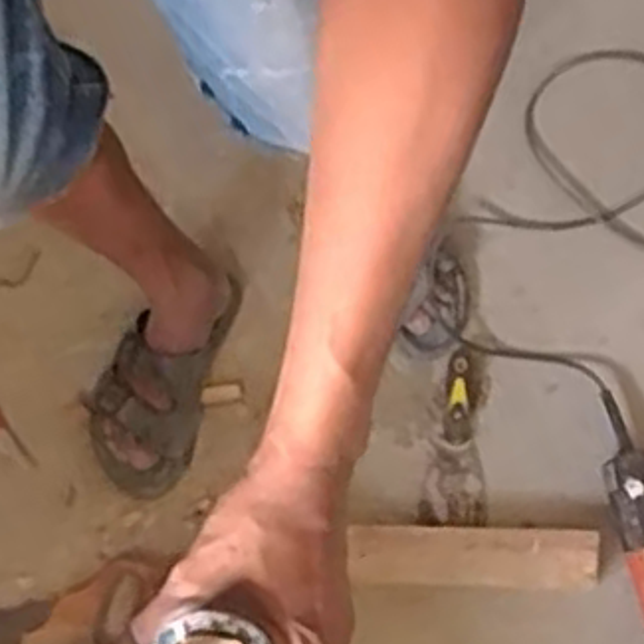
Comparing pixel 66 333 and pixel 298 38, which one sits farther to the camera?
pixel 66 333

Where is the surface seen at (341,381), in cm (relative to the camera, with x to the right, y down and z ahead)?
(0.9, 2.5, 49.1)

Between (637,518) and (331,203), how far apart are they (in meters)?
0.798

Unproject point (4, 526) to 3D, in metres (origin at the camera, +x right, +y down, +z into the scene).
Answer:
(-0.342, 0.222, 1.269)

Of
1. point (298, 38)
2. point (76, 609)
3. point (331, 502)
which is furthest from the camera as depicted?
point (76, 609)

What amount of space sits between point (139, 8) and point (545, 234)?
50.5 cm

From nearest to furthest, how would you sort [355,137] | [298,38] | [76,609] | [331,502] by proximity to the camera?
[355,137], [331,502], [298,38], [76,609]

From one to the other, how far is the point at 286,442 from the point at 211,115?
2.886 ft

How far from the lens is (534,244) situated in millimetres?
1312

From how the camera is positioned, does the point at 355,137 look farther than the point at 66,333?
No

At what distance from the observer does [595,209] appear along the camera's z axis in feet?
4.318

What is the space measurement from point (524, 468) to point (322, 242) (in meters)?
0.805

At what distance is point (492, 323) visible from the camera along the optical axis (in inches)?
50.78

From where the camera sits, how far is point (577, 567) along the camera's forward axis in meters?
1.158

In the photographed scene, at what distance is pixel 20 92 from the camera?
82.1 cm

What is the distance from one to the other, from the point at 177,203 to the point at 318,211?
848mm

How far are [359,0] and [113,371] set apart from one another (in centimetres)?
88.6

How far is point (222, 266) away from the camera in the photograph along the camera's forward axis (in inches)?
51.59

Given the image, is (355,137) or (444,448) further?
(444,448)

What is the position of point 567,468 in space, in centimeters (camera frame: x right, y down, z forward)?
(26.4, 15.7, 122.0)

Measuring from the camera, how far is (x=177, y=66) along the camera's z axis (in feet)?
4.356

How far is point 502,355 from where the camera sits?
4.202 feet

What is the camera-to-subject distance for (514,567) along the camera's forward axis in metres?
1.172
